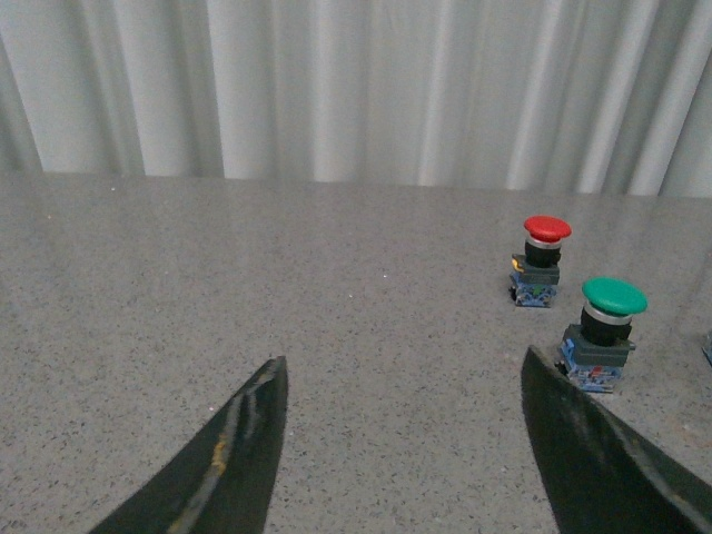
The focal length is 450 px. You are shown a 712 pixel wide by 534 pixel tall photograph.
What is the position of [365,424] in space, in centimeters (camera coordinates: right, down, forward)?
(0.6, 9.4, 27.6)

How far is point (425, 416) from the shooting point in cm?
28.3

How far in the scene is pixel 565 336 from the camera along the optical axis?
312 mm

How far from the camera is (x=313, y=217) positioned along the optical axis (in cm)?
57.2

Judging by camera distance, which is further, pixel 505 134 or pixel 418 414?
pixel 505 134

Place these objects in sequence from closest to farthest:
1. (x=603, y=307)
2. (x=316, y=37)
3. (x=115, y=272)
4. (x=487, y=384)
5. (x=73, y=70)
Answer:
(x=603, y=307) < (x=487, y=384) < (x=115, y=272) < (x=316, y=37) < (x=73, y=70)

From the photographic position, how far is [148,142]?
67.2 centimetres

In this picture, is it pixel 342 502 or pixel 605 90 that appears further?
pixel 605 90

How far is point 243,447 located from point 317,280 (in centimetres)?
36.1

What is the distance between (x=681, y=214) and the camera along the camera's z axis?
2.031 feet

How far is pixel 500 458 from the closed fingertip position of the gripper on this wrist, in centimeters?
19.2

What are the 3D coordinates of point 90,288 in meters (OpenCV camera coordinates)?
(-0.246, 0.014, 0.409)

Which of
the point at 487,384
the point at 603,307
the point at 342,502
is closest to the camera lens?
the point at 342,502

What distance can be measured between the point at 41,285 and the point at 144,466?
0.259 metres

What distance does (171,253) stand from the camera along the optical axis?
1.562ft

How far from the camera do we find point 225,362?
324 millimetres

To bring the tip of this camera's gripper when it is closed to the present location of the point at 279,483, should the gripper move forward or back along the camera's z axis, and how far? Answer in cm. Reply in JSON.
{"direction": "forward", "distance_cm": 13.7}

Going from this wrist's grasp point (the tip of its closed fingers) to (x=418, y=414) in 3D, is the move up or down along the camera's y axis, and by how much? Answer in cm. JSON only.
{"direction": "down", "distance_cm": 6.9}

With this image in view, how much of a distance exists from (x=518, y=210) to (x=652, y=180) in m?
0.236

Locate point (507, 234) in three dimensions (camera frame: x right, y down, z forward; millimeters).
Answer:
(185, -48, 539)

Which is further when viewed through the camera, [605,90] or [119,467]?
[605,90]

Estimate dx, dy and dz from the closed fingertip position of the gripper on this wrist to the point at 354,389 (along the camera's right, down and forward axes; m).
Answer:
(-0.010, 0.058, 0.201)

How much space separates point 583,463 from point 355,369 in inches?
9.89

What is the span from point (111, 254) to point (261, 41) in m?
0.363

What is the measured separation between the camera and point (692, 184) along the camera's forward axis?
0.674 m

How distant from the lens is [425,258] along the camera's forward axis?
47.6 centimetres

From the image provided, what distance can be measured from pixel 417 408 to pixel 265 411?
22.5cm
